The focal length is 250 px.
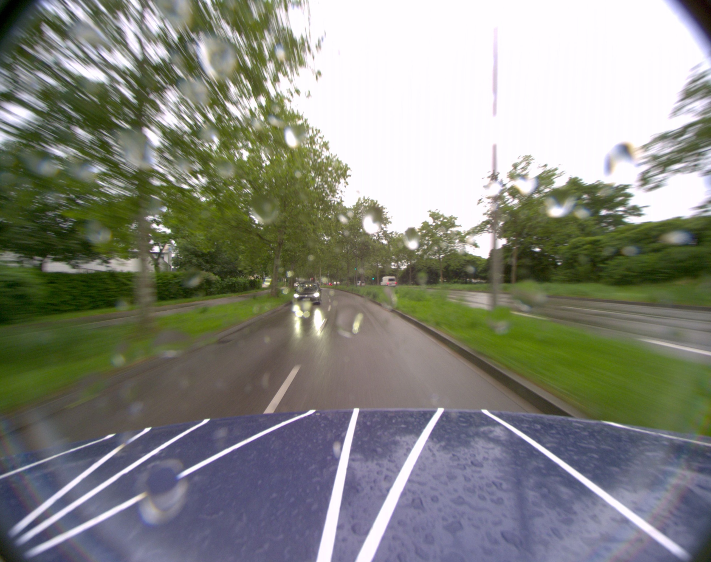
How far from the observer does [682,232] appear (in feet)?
61.0

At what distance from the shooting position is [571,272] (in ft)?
90.0

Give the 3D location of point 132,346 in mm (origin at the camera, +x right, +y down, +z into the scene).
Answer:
(-5835, 1641, 6505)

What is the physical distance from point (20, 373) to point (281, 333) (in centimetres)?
522

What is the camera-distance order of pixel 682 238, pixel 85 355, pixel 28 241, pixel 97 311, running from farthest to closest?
pixel 682 238
pixel 97 311
pixel 28 241
pixel 85 355

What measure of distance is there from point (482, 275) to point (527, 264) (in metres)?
8.99

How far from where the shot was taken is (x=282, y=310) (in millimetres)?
15537

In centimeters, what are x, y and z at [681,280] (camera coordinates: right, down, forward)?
(2212, -22, 1702)

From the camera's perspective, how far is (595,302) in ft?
43.8

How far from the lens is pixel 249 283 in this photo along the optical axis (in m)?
50.0

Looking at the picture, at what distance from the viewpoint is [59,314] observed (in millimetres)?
13378

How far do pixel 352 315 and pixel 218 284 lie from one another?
26756 mm

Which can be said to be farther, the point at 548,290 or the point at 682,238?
the point at 682,238

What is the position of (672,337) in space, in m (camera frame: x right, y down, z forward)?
(7.84, 1.34, 6.21)

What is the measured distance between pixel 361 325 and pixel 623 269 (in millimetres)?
23923

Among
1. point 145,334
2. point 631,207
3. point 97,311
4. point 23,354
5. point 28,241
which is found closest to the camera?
point 23,354

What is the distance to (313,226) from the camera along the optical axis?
1878 centimetres

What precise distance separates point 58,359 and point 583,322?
13839 millimetres

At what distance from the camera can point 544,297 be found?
17063mm

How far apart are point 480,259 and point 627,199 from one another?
21.1m

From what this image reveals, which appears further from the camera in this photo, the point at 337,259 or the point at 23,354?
the point at 337,259

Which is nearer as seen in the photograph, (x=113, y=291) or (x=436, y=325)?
(x=436, y=325)

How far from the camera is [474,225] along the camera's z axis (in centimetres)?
2646
